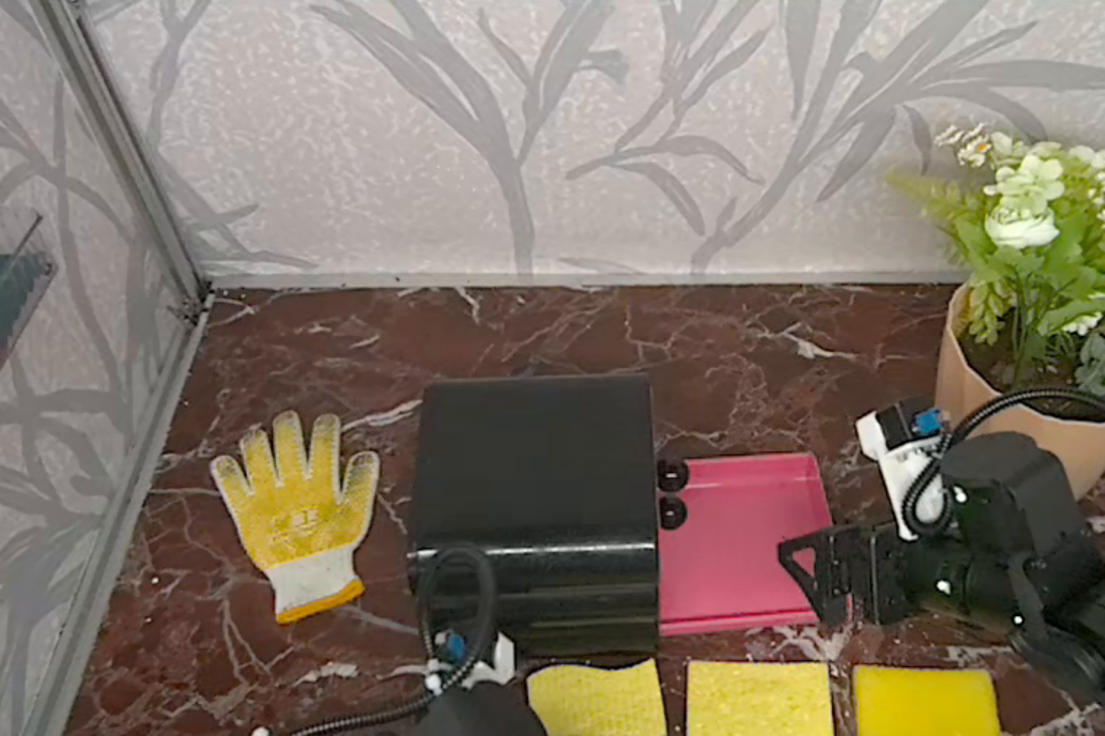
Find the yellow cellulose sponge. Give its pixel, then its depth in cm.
(732, 708), 90.1 cm
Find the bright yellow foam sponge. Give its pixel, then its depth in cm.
(953, 713), 90.1 cm
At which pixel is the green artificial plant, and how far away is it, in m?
(1035, 232), 0.852 m
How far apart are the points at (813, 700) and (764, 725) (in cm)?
4.8
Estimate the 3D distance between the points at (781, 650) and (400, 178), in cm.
63.8
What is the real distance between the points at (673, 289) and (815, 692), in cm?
50.2
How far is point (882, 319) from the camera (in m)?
1.207
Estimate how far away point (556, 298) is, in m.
1.225
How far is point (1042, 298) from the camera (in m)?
0.918
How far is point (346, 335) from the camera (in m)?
1.191
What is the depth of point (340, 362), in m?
1.156
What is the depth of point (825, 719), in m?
0.889
